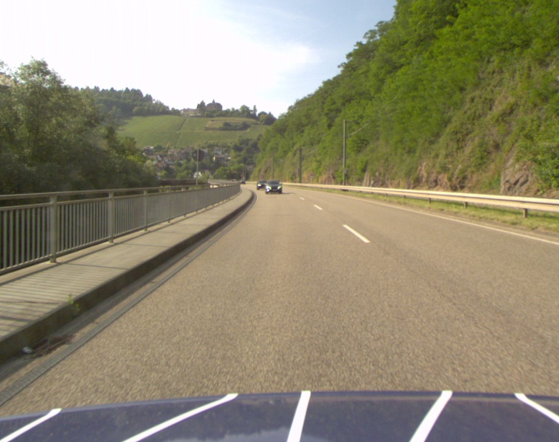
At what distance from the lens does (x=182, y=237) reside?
11699 mm

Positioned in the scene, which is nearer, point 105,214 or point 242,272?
point 242,272

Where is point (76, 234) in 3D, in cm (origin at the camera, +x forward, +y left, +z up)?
(819, 378, -21)

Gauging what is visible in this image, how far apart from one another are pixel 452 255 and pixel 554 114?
65.9ft

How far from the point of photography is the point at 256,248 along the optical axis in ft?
34.9

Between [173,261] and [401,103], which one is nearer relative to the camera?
[173,261]

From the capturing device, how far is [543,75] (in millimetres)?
24354

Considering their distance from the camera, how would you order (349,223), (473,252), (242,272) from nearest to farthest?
1. (242,272)
2. (473,252)
3. (349,223)

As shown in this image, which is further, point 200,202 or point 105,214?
point 200,202

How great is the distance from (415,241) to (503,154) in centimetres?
2116

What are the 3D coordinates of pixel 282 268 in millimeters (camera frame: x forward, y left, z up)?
(8182, -98, -895)

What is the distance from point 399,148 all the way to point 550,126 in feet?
84.9

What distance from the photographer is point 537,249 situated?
884 centimetres

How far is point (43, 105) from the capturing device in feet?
115

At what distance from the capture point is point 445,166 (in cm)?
3320

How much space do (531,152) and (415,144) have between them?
20.4 meters

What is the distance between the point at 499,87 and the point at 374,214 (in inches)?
763

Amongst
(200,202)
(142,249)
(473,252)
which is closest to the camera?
(473,252)

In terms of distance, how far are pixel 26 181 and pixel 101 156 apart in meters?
7.62

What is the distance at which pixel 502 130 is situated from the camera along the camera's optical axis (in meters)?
28.1

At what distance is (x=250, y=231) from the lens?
46.1 ft

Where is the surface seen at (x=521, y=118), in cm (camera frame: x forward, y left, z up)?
(2623, -1623, 680)

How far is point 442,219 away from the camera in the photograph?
15.6 m
